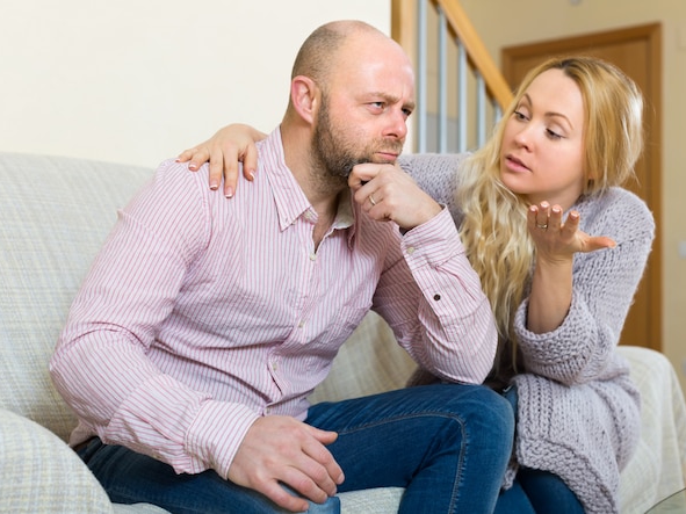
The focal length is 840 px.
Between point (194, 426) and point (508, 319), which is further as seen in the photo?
point (508, 319)

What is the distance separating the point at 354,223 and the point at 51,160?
0.56m

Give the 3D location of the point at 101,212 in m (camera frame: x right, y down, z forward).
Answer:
(-0.43, -0.08, 1.49)

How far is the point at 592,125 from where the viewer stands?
61.9 inches

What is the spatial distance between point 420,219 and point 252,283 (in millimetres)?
283

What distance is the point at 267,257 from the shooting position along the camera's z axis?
1.25 meters

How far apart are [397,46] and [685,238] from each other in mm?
3958

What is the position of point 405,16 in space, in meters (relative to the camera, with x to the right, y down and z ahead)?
(0.20, -0.75, 2.63)

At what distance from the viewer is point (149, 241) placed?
111cm

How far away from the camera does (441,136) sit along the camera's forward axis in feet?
9.46

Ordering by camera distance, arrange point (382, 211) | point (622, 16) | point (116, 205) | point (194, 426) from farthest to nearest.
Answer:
point (622, 16) > point (116, 205) > point (382, 211) > point (194, 426)

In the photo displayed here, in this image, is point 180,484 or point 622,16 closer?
point 180,484

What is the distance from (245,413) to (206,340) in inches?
8.8

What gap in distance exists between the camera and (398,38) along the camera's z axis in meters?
2.62

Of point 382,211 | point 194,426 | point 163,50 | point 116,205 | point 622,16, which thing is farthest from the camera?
point 622,16

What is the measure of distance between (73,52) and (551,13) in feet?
13.5

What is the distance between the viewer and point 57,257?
1382mm

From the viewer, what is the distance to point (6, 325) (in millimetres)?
1276

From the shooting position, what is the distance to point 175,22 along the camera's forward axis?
2043 millimetres

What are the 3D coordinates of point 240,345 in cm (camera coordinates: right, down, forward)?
(-15, 13, 124)

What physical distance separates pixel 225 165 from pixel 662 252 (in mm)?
4149

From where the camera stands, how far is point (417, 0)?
110 inches

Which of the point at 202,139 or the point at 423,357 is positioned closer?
the point at 423,357
